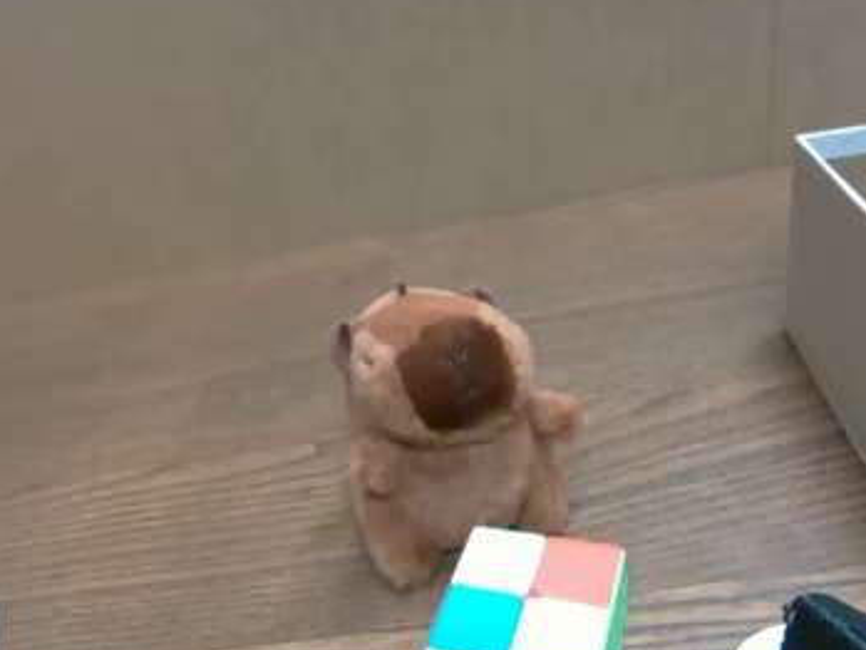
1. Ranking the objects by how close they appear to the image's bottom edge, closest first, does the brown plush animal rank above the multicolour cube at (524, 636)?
no
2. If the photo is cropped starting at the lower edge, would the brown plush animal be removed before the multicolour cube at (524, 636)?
no
